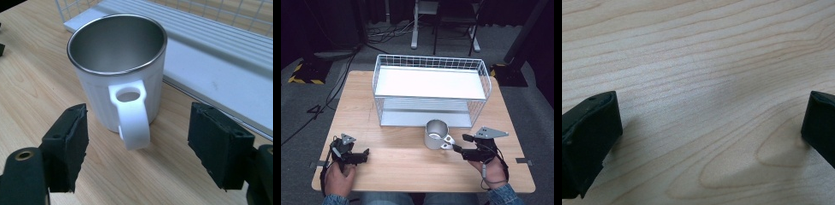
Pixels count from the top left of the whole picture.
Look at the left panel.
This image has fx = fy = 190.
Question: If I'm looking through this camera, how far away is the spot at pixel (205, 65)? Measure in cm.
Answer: 25.8 cm.

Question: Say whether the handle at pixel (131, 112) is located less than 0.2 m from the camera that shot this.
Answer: Yep.

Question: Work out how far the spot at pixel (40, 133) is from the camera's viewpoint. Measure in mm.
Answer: 223 mm.

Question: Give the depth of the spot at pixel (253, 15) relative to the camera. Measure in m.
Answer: 0.351 m.

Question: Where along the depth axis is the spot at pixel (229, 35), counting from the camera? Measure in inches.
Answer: 11.6 in.

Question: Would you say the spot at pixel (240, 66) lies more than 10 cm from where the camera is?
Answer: Yep.

